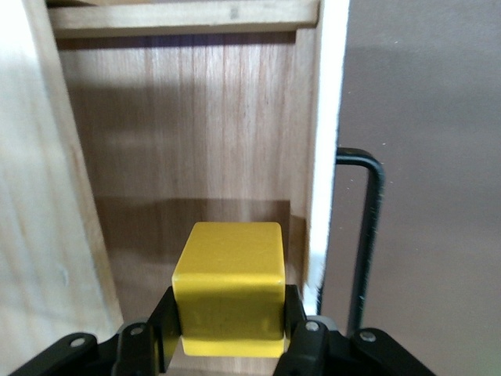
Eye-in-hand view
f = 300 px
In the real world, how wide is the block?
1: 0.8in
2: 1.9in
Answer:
2
